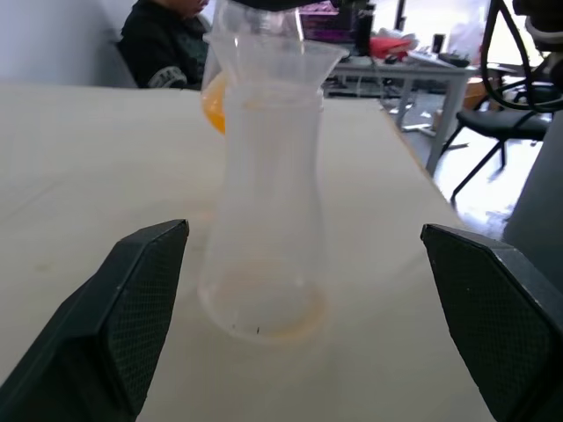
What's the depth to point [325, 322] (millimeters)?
Somewhere near 201 mm.
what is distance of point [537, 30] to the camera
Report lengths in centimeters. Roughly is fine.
Approximately 30 cm.
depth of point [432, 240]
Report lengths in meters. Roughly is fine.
It's about 0.10 m away.
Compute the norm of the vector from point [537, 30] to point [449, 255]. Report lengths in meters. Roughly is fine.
I'd say 0.33 m.
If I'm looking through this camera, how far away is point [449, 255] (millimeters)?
Around 87 mm.
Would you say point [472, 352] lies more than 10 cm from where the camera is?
nope
